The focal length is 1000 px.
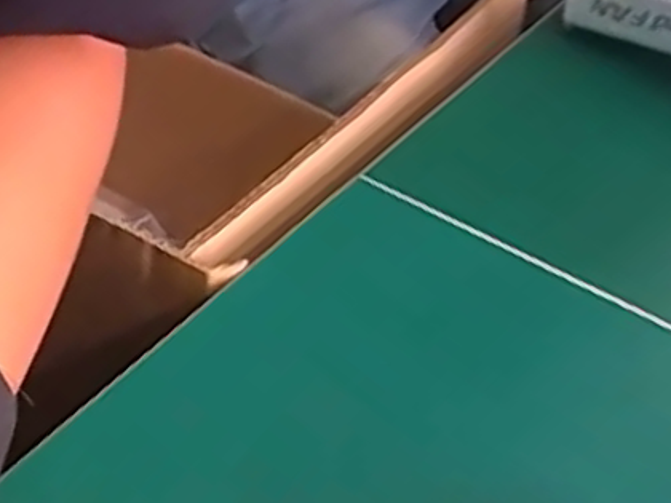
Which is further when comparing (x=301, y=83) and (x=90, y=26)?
(x=301, y=83)

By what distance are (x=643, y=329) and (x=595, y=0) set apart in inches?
8.32

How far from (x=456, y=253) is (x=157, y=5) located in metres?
0.197

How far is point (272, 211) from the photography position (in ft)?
1.383

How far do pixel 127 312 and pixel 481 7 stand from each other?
0.280 meters

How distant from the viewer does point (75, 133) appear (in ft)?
0.900

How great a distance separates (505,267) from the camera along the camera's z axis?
411 millimetres

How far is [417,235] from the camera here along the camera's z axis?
422mm

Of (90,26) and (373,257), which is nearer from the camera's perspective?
(90,26)

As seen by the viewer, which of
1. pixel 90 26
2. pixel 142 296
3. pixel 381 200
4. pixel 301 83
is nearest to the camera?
pixel 90 26

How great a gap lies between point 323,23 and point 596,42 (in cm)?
34.0

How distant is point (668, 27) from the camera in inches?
20.44

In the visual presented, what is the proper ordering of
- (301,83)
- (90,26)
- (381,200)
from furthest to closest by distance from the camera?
(301,83) > (381,200) > (90,26)

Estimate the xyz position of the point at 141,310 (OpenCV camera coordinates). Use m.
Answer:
(-0.077, 0.024, 0.391)

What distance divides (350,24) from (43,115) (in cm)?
61.5

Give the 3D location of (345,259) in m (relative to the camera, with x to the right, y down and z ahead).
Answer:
(0.003, 0.003, 0.411)

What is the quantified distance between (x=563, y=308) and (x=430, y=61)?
0.573ft

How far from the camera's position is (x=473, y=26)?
54.8 centimetres

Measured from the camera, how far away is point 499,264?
1.351 feet

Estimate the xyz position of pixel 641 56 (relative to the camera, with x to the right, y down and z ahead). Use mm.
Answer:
(154, -100, 536)

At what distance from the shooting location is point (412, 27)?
0.900m

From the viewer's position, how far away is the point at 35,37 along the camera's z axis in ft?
0.848

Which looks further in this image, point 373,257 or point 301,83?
point 301,83
